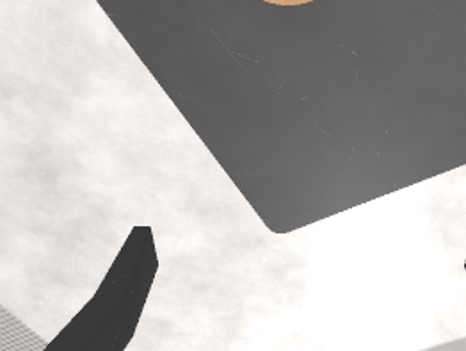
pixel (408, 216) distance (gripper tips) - 0.36 m
